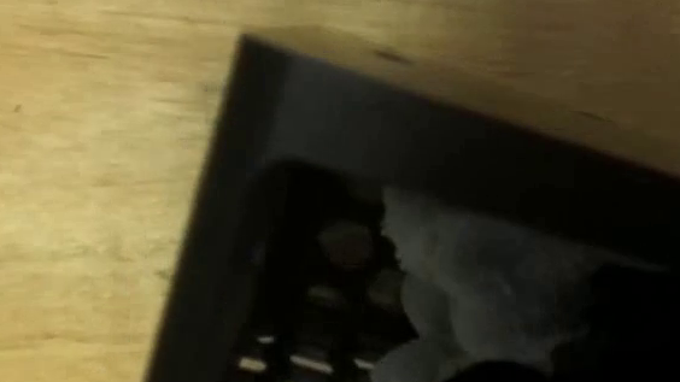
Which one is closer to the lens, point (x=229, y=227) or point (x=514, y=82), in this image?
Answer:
Point (x=229, y=227)
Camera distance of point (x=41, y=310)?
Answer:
24 cm
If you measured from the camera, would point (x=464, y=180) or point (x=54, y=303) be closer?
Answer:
Point (x=464, y=180)
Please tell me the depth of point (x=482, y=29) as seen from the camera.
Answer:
22 cm
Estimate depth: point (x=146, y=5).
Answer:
22 cm
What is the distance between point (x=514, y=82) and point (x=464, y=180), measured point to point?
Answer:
13 cm
